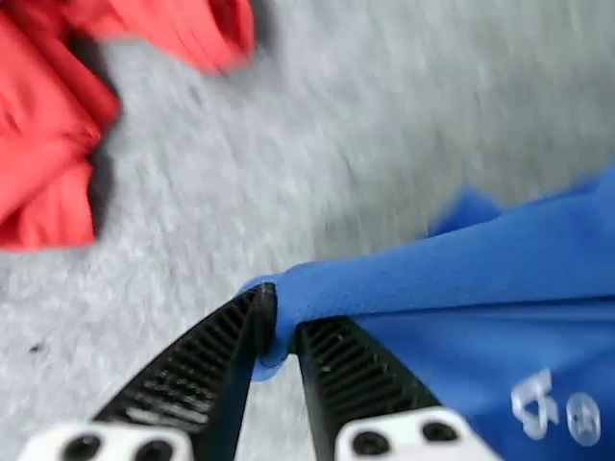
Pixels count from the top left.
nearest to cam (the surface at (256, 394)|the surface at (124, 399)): The surface at (124, 399)
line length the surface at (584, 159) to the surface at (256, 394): 6.4 inches
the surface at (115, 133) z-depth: 8.1 inches
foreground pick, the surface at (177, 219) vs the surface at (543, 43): The surface at (543, 43)
